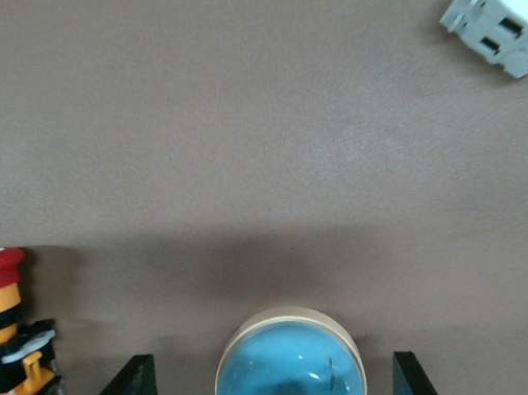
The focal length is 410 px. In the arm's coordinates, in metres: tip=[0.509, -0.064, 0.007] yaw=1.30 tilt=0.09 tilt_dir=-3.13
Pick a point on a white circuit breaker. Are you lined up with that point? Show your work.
White circuit breaker: at (526, 15)
Spot straight below the gripper: (274, 361)
Gap right in the picture ≈ 0.090 m
Gap up in the picture ≈ 0.128 m
Picture right, in the arm's axes = (cos(yaw), sin(yaw)) = (cos(1.30), sin(1.30)) = (0.267, 0.964)
Picture up, in the arm's axes = (-sin(yaw), cos(yaw)) = (-0.964, 0.267)
Move = gap right * picture right + gap up * picture up = 0.090 * (0.267, 0.964) + 0.128 * (-0.964, 0.267) = (-0.099, 0.121) m
Target = tip + move = (0.509, -0.064) + (-0.099, 0.121) = (0.410, 0.057) m
Distance to move = sqrt((-0.099)^2 + 0.121^2) = 0.156 m
Lined up (within 0.02 m)? 0.156 >= 0.02, so no
